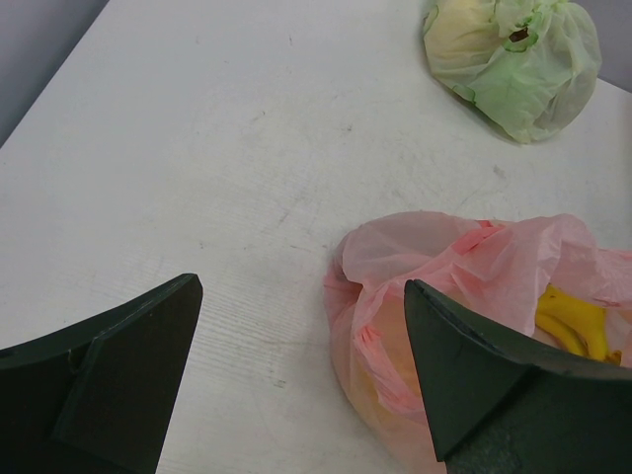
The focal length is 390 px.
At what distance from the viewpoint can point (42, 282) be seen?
0.298 metres

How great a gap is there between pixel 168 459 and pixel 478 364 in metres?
0.277

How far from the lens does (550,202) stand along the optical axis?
473 mm

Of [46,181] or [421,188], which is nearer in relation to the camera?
[46,181]

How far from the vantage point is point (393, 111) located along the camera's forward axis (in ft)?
1.502

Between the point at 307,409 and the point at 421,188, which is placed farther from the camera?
the point at 421,188

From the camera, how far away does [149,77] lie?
386mm

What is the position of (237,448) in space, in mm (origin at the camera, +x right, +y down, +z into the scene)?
(-58, 158, 294)

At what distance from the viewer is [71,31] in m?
0.397

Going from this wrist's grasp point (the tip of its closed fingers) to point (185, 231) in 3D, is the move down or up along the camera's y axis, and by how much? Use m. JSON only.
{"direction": "up", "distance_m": 0.026}

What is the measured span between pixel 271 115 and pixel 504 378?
38.2 cm

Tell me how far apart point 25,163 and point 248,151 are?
191mm

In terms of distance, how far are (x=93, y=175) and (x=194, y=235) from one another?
4.03 inches

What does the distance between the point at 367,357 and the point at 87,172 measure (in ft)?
0.934

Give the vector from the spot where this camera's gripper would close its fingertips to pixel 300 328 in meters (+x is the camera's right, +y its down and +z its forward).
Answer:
(-0.007, 0.058, 0.190)

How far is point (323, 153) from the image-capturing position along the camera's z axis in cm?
41.0

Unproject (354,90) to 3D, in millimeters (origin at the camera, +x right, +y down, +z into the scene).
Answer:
(47, -177, 453)

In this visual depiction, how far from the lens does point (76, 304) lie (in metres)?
0.299

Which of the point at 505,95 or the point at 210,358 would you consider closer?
the point at 210,358

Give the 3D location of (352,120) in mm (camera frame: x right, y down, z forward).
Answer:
(43, -136, 436)

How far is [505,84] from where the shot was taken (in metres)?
0.441

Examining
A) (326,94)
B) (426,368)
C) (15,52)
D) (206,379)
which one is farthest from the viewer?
(326,94)

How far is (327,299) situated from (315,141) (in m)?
0.170

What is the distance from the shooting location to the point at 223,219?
0.355m

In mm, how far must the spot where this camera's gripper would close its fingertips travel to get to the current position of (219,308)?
196

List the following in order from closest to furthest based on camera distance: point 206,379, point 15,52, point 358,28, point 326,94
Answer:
point 206,379 → point 15,52 → point 326,94 → point 358,28

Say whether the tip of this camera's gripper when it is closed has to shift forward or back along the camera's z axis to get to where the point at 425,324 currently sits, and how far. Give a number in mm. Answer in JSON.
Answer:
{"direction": "back", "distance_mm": 28}
